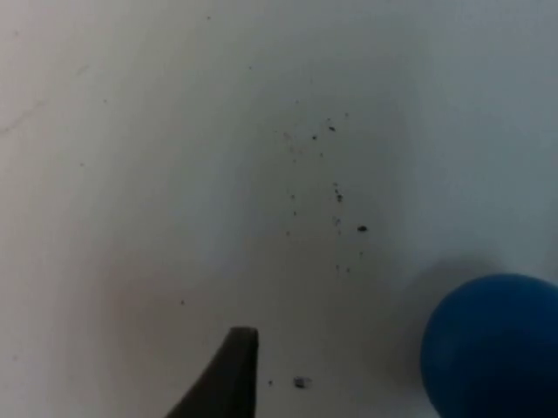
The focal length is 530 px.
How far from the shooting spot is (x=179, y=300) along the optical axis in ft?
0.520

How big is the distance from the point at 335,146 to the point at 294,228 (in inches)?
1.09

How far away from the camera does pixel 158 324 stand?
0.158m

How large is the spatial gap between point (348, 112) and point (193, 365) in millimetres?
89

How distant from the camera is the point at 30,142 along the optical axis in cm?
16.1

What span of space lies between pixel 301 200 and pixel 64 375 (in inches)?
3.42

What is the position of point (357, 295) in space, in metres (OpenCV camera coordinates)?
(0.024, 0.021, 0.158)

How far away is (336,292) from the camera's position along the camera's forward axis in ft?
0.518

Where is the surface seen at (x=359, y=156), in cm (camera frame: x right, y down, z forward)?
(2.5, -2.1, 16.0)

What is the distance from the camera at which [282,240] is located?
159 mm

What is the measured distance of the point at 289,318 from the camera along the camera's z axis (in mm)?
158

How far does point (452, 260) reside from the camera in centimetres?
15.8

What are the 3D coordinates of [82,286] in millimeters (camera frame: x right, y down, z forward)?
(-58, 19, 159)

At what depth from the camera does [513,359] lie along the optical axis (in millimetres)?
122

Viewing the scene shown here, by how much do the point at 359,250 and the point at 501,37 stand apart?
0.077 m

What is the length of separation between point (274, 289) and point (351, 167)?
1.71 inches

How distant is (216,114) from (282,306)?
0.061 m

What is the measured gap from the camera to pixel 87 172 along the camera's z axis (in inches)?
6.34
